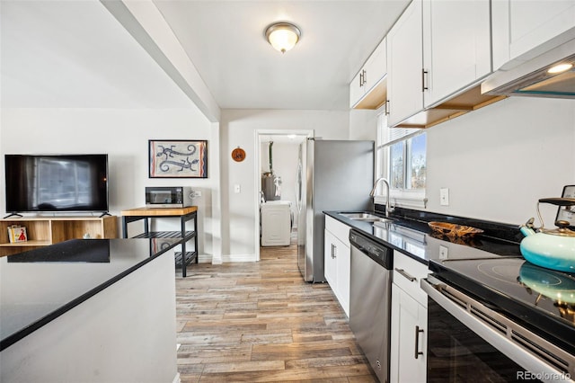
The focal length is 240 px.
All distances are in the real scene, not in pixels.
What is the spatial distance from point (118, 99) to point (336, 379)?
152 inches

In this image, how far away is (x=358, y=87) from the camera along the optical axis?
2398mm

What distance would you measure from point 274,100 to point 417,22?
214 cm

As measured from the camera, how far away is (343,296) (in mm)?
2100

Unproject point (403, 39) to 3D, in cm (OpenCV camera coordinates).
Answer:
(76, -99, 158)

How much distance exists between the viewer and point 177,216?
334cm

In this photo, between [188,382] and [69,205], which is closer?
[188,382]

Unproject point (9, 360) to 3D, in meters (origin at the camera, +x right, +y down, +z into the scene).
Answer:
(-0.58, 0.35, 0.51)

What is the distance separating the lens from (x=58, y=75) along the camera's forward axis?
251 cm

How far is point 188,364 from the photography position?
1.60m

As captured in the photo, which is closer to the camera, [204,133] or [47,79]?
[47,79]

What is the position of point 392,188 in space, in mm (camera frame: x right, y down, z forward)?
(1134, -34, 2635)

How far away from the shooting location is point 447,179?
1.66m

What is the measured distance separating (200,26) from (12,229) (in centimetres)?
375

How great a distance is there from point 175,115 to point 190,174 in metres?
0.91

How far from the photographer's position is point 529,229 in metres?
0.89

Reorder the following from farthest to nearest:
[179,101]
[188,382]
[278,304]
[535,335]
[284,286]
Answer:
[179,101] > [284,286] > [278,304] > [188,382] > [535,335]

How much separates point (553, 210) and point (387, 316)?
0.87 metres

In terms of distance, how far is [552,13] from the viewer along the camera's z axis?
73 cm

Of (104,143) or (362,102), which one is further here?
(104,143)

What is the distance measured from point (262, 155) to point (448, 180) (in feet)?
17.2

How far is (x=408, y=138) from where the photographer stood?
2342 millimetres

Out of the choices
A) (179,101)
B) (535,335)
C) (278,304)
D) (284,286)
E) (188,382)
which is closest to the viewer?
(535,335)
